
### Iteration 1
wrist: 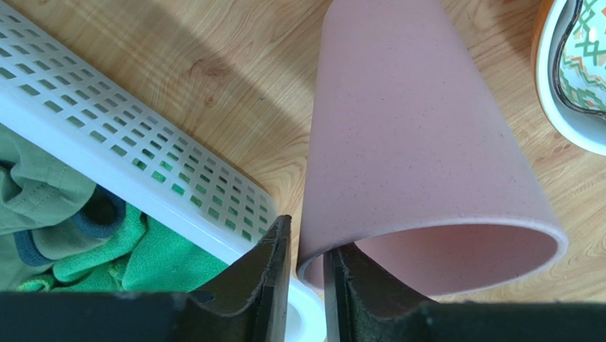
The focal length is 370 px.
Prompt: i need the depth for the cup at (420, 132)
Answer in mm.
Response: 107 millimeters.


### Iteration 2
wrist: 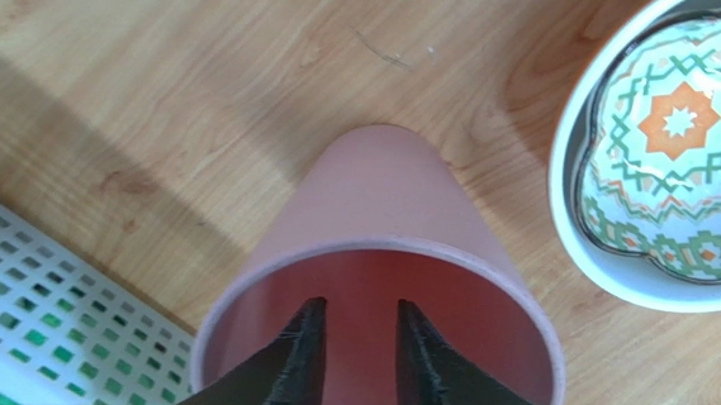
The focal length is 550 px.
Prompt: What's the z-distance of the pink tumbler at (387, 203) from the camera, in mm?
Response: 127 millimeters.

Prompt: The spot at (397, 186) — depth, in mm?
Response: 141 millimeters.

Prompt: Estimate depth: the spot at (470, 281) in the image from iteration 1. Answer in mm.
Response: 137 millimeters.

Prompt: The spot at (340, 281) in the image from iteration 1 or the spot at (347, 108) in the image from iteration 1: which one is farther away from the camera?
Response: The spot at (347, 108) in the image from iteration 1.


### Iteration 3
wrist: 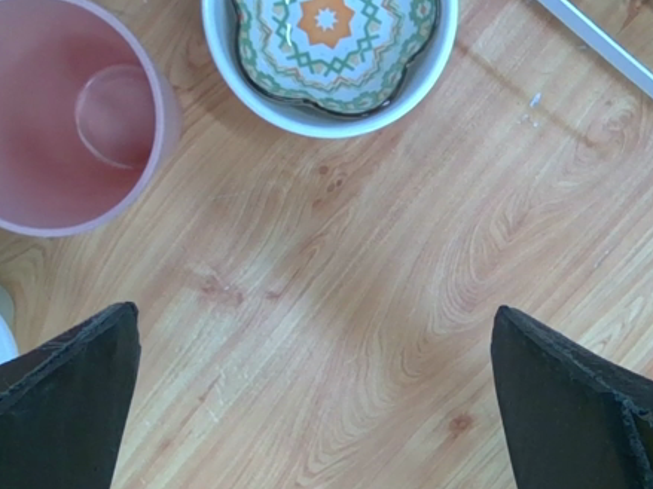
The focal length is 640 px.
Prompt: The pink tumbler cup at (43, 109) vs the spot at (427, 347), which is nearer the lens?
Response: The pink tumbler cup at (43, 109).

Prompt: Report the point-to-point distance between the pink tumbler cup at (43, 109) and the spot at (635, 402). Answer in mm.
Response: 301 millimeters.

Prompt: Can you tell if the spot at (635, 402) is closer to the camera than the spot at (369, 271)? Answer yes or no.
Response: Yes.

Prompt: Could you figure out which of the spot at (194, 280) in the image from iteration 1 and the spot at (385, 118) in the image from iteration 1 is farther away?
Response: The spot at (194, 280) in the image from iteration 1.


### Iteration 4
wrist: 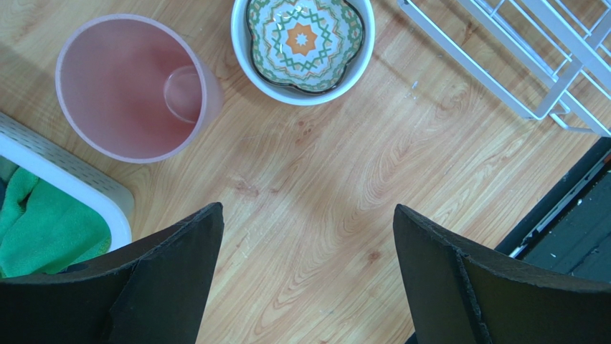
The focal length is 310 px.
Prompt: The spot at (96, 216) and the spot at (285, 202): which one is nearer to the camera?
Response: The spot at (96, 216).

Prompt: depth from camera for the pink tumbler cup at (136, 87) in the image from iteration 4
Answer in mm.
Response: 257 millimeters.

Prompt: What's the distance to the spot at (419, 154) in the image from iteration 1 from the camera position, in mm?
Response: 102 millimeters.


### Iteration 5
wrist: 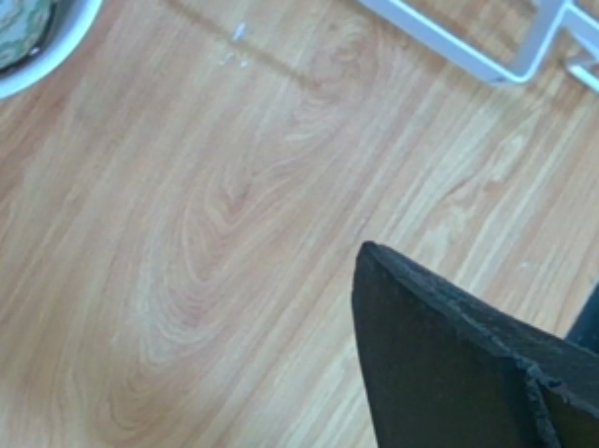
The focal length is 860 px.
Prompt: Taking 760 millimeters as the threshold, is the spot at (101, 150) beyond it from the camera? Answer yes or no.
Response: No.

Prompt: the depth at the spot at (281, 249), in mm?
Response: 380 millimeters.

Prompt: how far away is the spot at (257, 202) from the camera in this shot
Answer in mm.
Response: 374 millimeters.

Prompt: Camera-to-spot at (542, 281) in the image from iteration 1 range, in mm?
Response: 299 millimeters.

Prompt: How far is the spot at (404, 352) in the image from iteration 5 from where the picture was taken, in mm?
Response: 130 millimeters.


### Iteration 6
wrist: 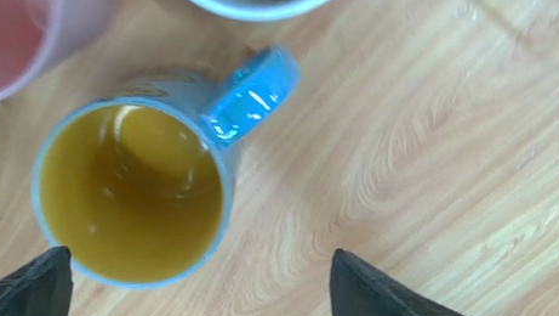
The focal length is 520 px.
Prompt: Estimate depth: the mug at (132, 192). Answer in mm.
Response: 317 millimeters.

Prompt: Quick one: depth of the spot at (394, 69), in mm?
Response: 315 millimeters.

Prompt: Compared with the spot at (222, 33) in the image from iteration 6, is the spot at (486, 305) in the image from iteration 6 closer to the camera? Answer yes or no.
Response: No.

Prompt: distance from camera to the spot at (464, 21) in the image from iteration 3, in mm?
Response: 352 millimeters.

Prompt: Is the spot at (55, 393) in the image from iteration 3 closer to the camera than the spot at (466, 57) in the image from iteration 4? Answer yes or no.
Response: Yes.

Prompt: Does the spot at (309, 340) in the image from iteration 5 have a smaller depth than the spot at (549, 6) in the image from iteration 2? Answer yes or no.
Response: No.

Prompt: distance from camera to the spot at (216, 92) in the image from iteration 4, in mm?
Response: 248 millimeters.

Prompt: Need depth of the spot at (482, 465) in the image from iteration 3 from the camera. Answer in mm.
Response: 403 millimeters.

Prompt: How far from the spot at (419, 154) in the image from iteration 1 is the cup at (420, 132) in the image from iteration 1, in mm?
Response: 8 millimeters.

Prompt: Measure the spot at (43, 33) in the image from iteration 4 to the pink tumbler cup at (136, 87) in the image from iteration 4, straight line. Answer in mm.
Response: 121 millimeters.

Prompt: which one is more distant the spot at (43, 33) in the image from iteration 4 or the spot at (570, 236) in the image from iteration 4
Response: The spot at (570, 236) in the image from iteration 4.

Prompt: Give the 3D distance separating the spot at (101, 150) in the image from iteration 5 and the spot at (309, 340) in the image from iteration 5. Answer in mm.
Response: 125 millimeters.

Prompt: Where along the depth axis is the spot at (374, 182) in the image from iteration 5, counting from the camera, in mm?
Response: 393 millimeters.

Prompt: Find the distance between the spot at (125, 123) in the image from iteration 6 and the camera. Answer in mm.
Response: 318 millimeters.

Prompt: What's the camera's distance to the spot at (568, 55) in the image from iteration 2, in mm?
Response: 216 millimeters.

